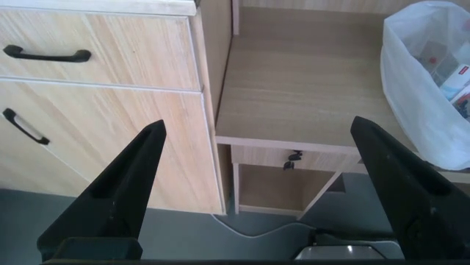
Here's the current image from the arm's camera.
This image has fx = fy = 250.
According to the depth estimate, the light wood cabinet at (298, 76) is 565 mm from the camera.
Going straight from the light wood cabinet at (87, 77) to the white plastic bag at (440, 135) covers 587 mm.
